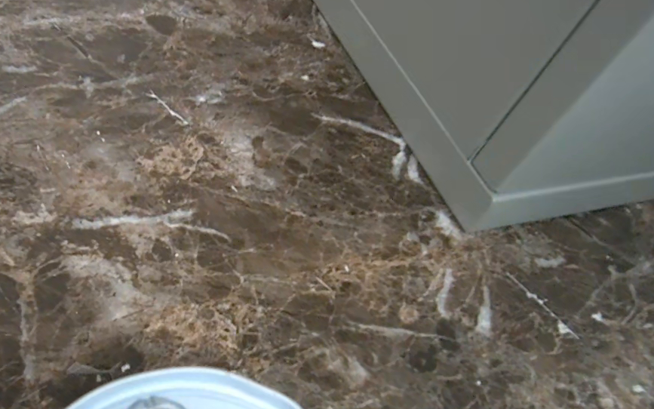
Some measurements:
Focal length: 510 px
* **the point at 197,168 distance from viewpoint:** 22 cm.
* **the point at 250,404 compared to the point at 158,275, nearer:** The point at 250,404.
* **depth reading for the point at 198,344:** 16 cm.
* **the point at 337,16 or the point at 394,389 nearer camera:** The point at 394,389.
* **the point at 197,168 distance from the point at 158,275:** 6 cm.
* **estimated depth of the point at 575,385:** 21 cm.
